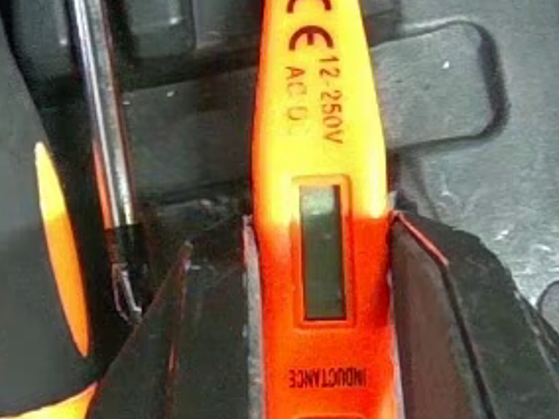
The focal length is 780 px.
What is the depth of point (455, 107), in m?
0.125
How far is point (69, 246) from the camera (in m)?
0.106
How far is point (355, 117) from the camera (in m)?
0.094
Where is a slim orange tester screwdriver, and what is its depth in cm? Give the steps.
Location: (319, 150)
Endpoints: (252, 169), (384, 164)
Size in pixels = sqrt((384 - 252)^2 + (169 - 164)^2) = 132 px
True size: about 1.6 cm
Depth = focal length * true size / size in pixels = 780 * 1.6 / 132 = 9.5 cm
